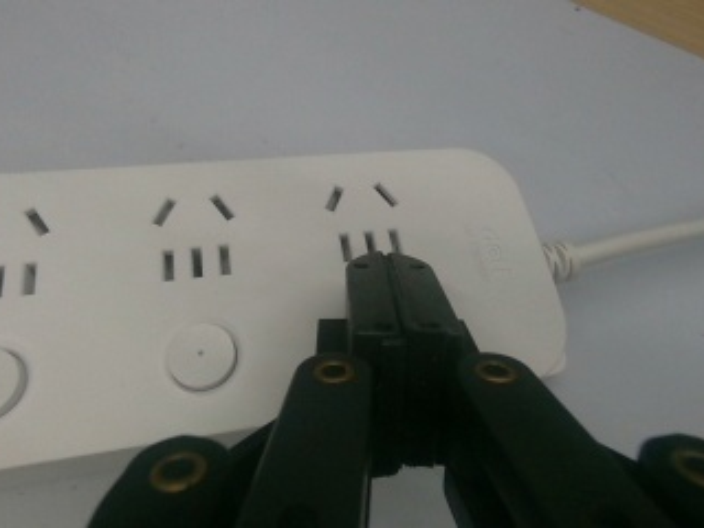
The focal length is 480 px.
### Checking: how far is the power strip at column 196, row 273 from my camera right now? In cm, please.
11.6 centimeters

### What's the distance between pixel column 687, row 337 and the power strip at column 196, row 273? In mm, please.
161 millimeters

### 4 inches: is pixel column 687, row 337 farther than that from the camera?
Yep

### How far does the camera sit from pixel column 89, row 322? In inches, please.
4.1 inches

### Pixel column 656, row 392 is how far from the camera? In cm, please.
15.5 centimeters

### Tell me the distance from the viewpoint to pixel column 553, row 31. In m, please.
0.227 meters

